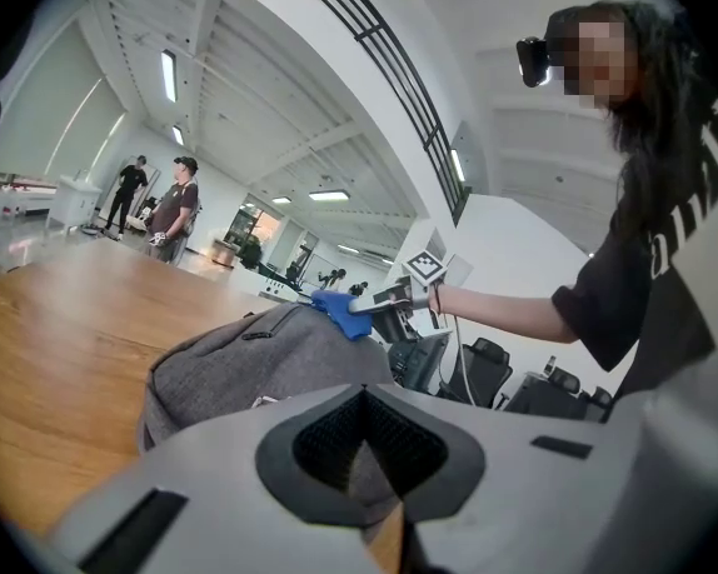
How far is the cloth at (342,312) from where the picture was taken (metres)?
Approx. 0.33 m.
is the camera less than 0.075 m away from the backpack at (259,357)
No.
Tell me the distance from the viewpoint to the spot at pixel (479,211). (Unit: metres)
Approx. 2.97 m.
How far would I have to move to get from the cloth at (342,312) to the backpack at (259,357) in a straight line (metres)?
Approx. 0.17 m.
